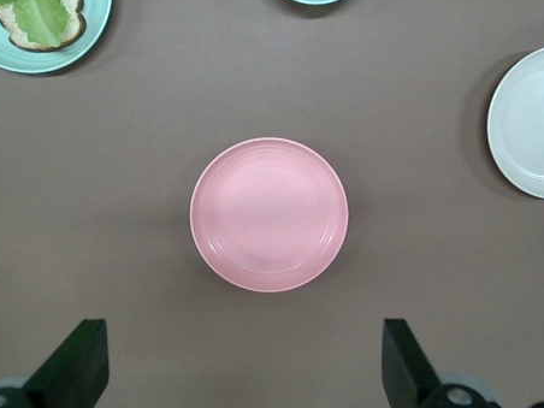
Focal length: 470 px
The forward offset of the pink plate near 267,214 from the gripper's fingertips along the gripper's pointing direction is 43.7 centimeters.
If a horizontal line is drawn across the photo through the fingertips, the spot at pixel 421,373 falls below it.
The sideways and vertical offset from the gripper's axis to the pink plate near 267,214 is 0.1 centimeters to the left and 5.6 centimeters down.
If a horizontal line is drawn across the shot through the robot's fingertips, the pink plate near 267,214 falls above it.
